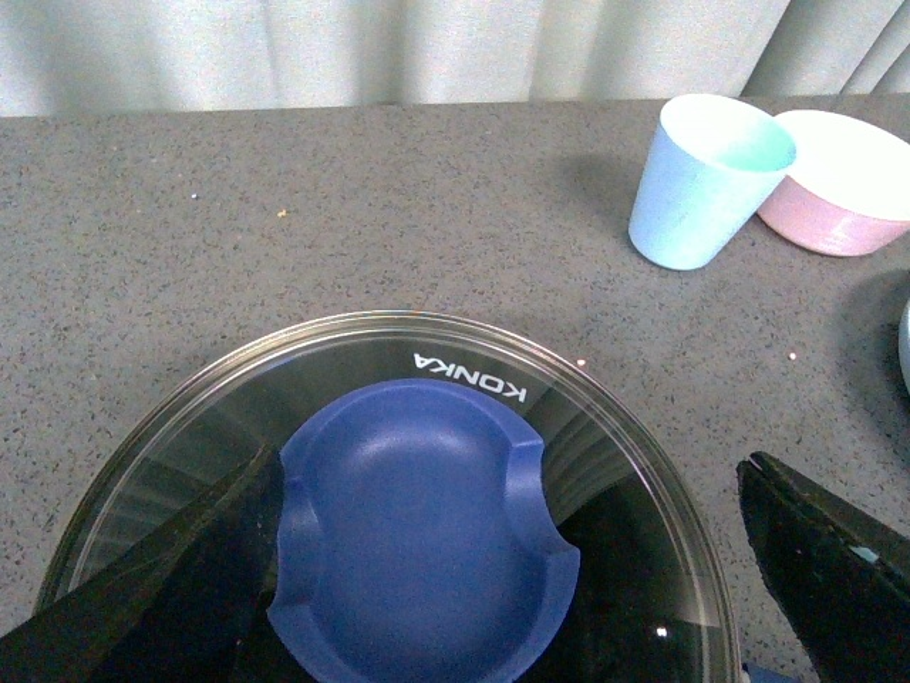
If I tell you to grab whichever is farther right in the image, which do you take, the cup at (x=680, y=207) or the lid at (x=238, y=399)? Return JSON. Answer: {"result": "the cup"}
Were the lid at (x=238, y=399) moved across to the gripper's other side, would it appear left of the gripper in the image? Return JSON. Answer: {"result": "no"}
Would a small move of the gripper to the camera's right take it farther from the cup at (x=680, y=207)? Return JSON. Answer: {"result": "no"}
